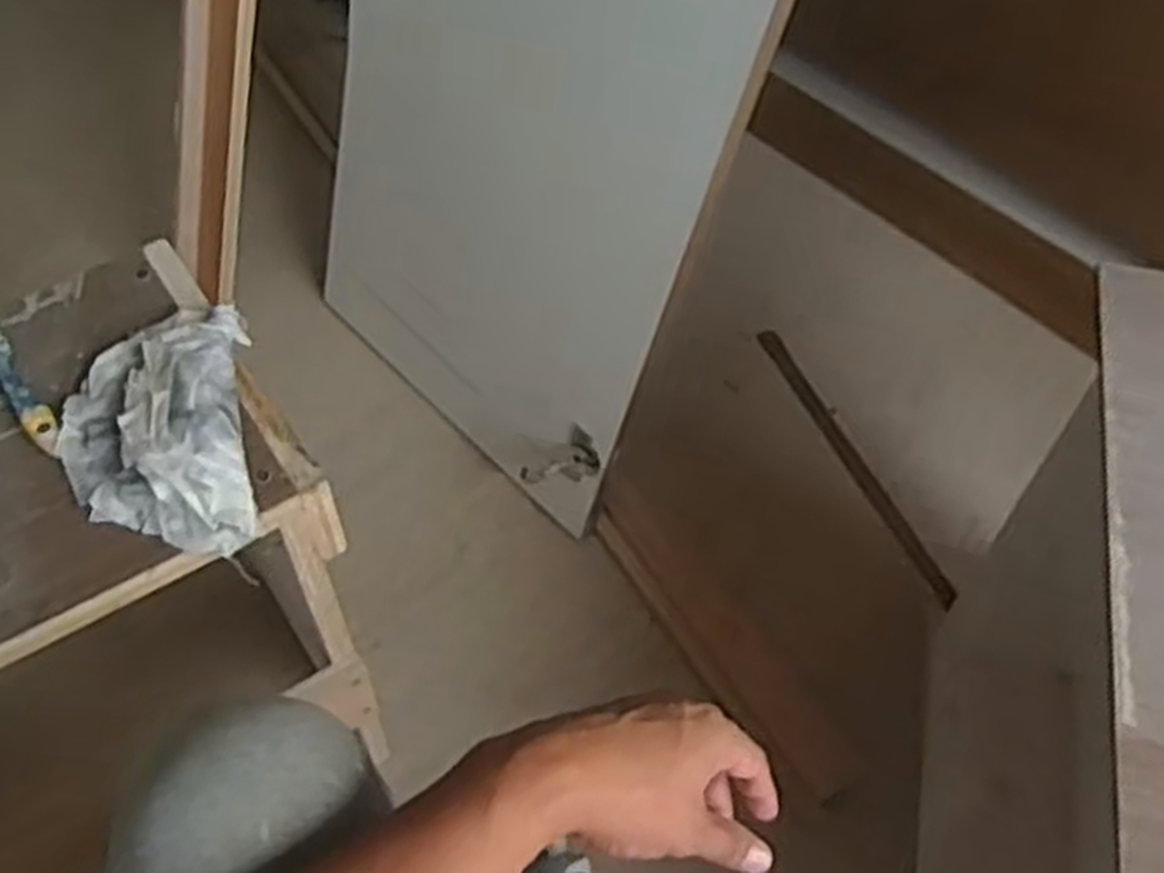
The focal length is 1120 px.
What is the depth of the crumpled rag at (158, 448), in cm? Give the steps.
Edge pixels: (219, 305), (219, 558)
Physical span ~ 15.4 cm
Span in pixels = 558 - 305 = 253 px
Depth = focal length * physical span / span in pixels = 1120 * 15.4 / 253 = 68.2 cm
